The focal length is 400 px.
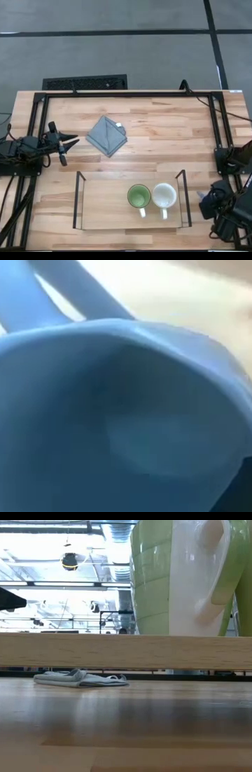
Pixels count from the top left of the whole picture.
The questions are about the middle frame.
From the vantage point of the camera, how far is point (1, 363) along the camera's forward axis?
0.350ft

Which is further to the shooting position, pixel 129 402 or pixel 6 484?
pixel 129 402

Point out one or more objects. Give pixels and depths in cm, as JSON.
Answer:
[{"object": "blue-grey handled mug", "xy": [100, 444], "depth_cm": 16.2}]

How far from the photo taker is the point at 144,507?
0.493ft

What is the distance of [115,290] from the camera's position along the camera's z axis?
19.2cm

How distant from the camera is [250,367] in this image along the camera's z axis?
19.5 centimetres

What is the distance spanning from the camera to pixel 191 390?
15.4cm

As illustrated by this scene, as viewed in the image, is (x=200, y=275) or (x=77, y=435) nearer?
(x=77, y=435)

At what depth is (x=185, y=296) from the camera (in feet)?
0.626

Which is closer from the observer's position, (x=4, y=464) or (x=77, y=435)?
(x=4, y=464)

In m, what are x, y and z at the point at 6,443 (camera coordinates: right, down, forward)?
(-0.034, 0.017, 0.129)

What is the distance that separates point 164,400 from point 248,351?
6.1 centimetres

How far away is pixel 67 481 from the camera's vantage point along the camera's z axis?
0.147 metres

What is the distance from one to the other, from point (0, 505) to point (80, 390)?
1.79 inches

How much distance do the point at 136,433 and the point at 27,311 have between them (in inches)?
2.94

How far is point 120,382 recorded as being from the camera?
0.159 meters

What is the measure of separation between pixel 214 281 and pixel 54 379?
97mm

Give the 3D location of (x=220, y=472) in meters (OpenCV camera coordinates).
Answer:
(0.036, 0.033, 0.152)
